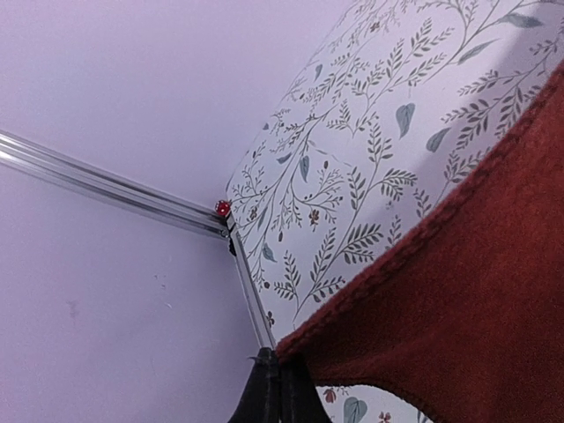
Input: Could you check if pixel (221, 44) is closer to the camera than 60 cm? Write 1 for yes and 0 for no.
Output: 1
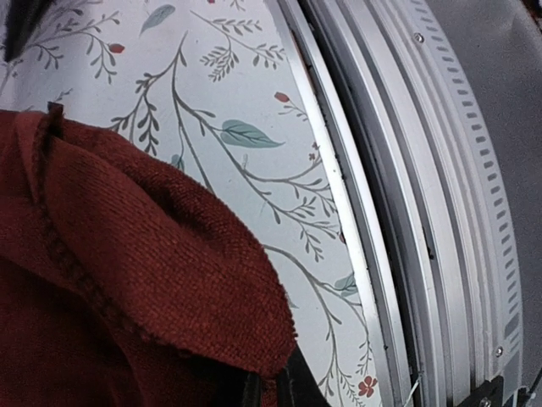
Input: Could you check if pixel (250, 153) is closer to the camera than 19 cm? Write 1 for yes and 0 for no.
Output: 1
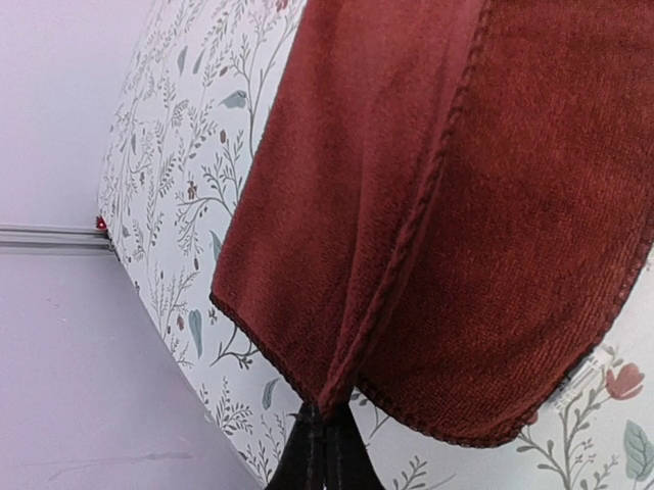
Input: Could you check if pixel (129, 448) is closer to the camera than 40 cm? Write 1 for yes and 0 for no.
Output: 1
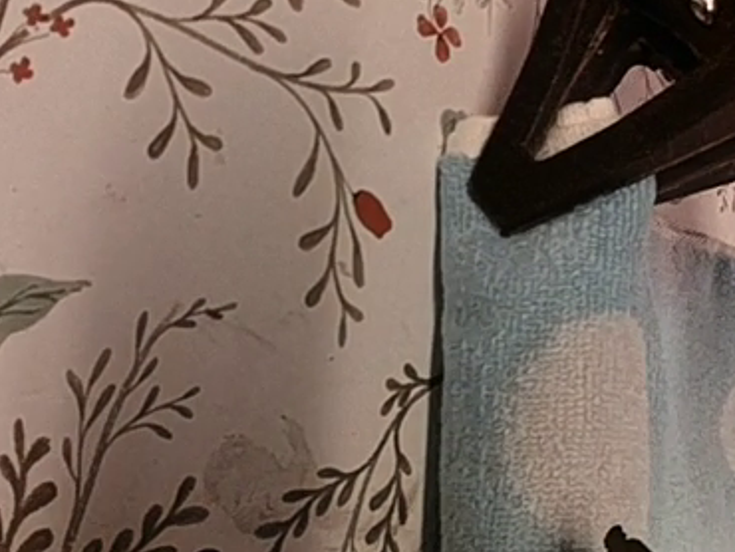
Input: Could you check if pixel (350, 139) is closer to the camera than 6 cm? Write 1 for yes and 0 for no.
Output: 0
